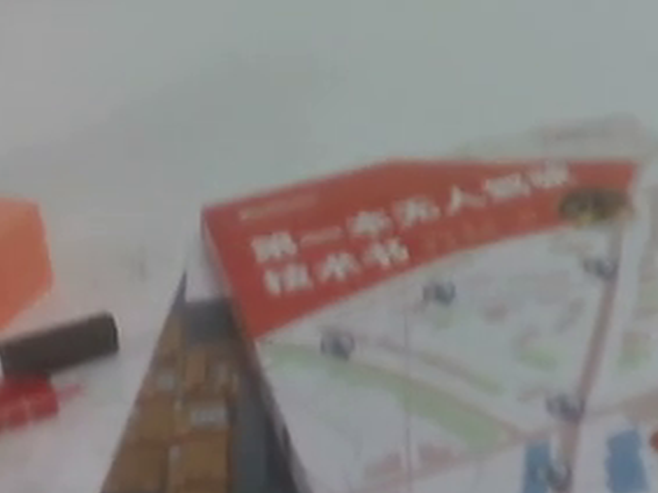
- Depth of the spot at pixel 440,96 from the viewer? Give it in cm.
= 62.6
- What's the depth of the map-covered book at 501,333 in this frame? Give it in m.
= 0.419
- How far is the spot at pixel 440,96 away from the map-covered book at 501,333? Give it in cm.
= 22.7
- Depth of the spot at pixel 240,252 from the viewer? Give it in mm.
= 481
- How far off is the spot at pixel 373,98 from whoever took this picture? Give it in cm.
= 63.2
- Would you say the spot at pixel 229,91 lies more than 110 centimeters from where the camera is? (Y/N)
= N
